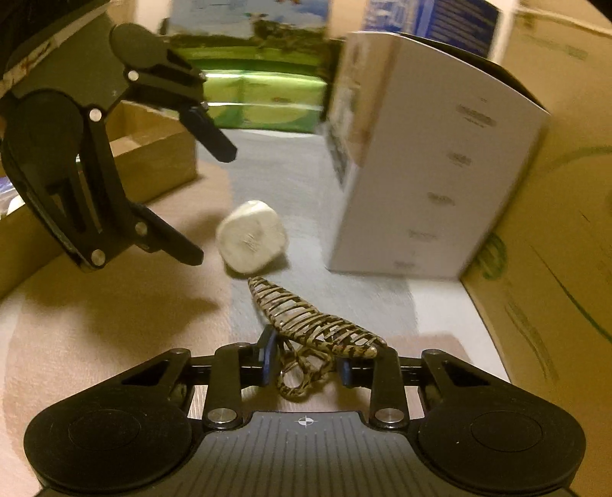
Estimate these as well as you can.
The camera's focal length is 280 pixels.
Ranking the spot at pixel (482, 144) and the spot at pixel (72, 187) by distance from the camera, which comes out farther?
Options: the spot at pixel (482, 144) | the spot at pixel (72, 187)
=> the spot at pixel (482, 144)
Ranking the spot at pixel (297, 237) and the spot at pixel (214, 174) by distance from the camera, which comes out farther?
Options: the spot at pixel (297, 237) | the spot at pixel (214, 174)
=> the spot at pixel (214, 174)
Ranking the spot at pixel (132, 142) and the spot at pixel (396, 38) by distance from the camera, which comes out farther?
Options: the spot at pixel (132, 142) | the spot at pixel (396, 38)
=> the spot at pixel (132, 142)
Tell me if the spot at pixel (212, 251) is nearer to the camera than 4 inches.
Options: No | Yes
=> No
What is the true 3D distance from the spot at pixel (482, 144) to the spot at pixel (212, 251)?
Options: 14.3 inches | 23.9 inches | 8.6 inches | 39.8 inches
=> 8.6 inches
